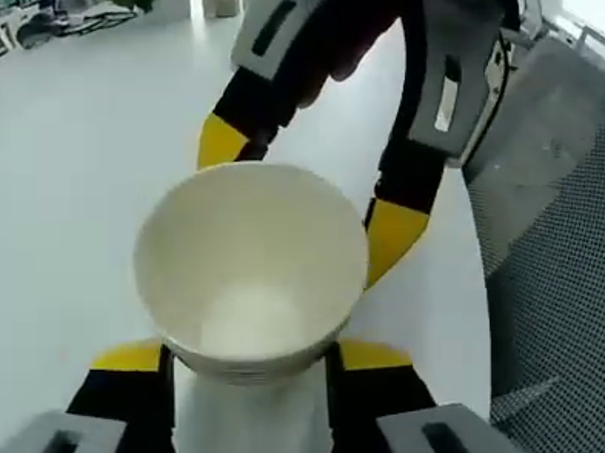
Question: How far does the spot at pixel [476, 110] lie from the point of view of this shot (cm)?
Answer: The camera sees the spot at pixel [476, 110] at a depth of 10.5 centimetres.

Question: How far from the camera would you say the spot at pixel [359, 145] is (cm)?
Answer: The spot at pixel [359, 145] appears at a camera distance of 31.9 centimetres.

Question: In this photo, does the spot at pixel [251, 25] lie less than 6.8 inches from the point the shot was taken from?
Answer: yes

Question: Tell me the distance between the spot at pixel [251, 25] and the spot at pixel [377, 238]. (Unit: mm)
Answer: The segment joining the spot at pixel [251, 25] and the spot at pixel [377, 238] has a length of 100 millimetres.

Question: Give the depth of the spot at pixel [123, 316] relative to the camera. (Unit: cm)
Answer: The depth of the spot at pixel [123, 316] is 18.8 centimetres.

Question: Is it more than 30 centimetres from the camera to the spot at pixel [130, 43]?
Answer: yes

